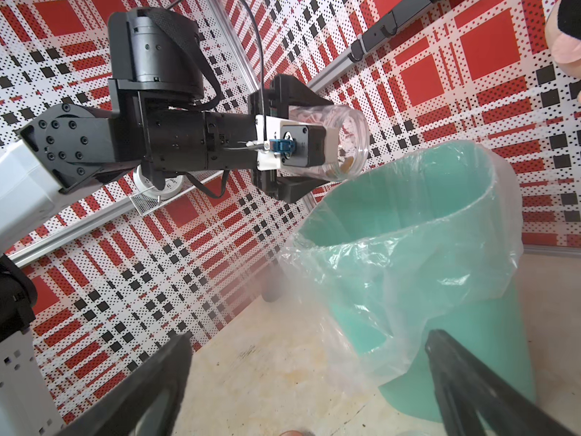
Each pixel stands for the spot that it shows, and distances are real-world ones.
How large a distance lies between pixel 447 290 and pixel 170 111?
0.283 metres

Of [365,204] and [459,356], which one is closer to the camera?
[459,356]

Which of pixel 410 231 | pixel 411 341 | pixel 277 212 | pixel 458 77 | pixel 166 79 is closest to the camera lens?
pixel 410 231

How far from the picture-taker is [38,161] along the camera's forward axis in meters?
0.232

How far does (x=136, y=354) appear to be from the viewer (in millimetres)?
705

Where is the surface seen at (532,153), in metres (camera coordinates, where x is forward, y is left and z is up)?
(0.392, -0.421, 0.103)

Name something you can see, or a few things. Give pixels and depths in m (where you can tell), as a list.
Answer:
- loose liner (352, 271): 0.201 m
- jar (348, 131)
- bin (446, 180): 0.309 m

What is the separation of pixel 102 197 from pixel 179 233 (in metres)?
0.201

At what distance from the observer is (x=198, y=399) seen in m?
0.549

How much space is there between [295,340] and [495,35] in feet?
2.065

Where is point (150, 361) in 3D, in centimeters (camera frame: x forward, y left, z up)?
(7.9, 4.3, -4.2)

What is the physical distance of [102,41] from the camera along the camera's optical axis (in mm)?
662

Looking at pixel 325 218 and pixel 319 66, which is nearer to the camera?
pixel 325 218

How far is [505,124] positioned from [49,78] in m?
0.983

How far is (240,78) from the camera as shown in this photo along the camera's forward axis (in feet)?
2.780

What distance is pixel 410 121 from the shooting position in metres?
0.522

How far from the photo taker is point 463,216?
0.157 meters

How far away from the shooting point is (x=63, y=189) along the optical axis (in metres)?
0.241
